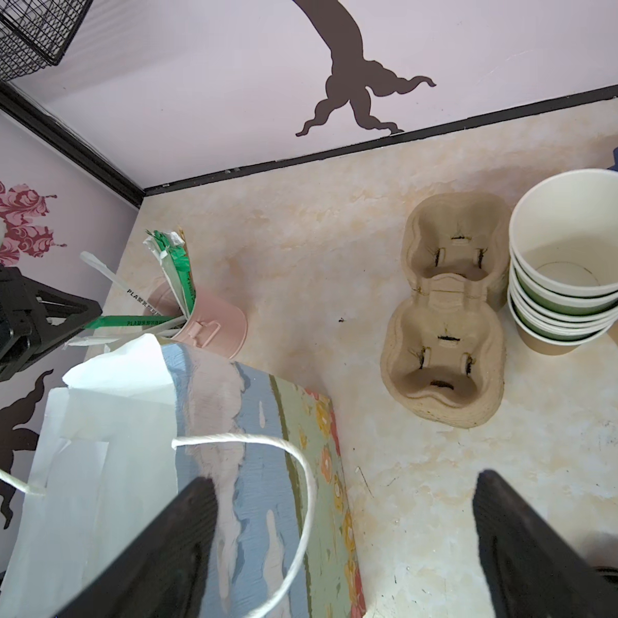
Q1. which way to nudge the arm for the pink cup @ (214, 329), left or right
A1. Left.

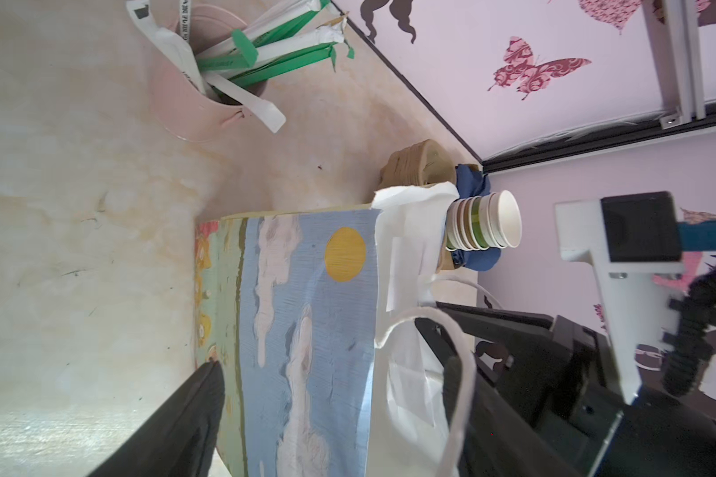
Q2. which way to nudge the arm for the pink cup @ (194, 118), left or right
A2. Left.

